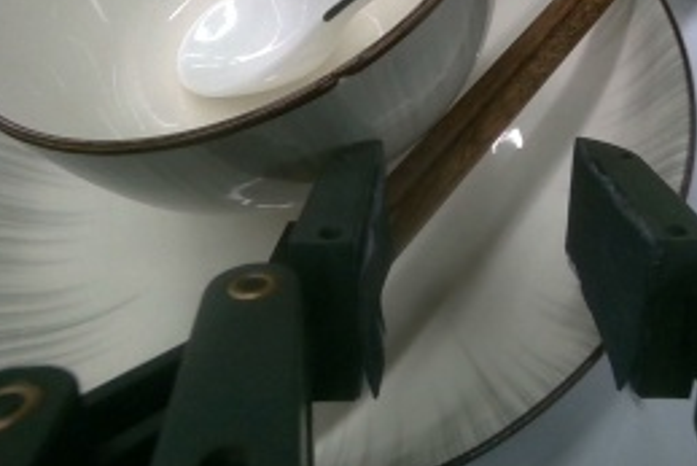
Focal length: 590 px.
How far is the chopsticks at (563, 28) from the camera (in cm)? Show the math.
Actual size ≈ 1.1 cm
Edges: (544, 12), (579, 42)
Apparent size = sqrt((579 - 544)^2 + (42 - 12)^2) = 46 px
Depth = focal length * actual size / apparent size = 590 * 1.1 / 46 = 14.1 cm
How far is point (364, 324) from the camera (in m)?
0.075
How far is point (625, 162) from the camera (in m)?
0.091
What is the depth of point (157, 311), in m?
0.149
